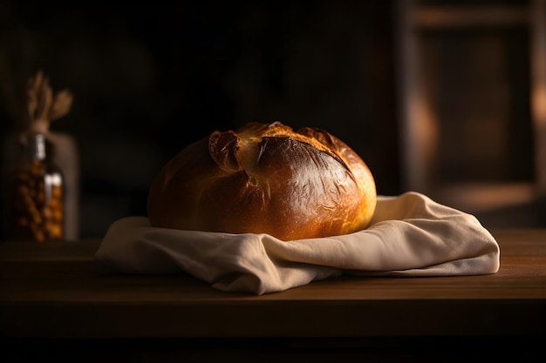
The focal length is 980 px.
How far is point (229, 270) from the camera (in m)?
0.893
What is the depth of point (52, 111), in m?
1.574
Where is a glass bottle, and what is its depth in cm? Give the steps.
Position in the image: (35, 194)
Edge pixels: (35, 133), (35, 240)
Span in the image = 240 - 133 = 107 px
Real span ~ 15.2 cm
Depth = focal length * real span / span in the image = 980 * 15.2 / 107 = 139.2 cm
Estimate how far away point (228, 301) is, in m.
0.861
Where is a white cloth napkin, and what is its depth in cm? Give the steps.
Position in the image: (308, 261)
Edge pixels: (98, 258), (496, 244)
Span in the image = sqrt((496 - 98)**2 + (258 - 244)**2) = 398 px
Real span ~ 38.5 cm
Depth = focal length * real span / span in the image = 980 * 38.5 / 398 = 94.8 cm
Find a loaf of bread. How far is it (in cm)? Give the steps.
Position in the image: (264, 184)
Edge pixels: (151, 186), (374, 183)
Span in the image = sqrt((374 - 151)**2 + (186 - 183)**2) = 223 px
Real span ~ 22.2 cm
Depth = focal length * real span / span in the image = 980 * 22.2 / 223 = 97.6 cm
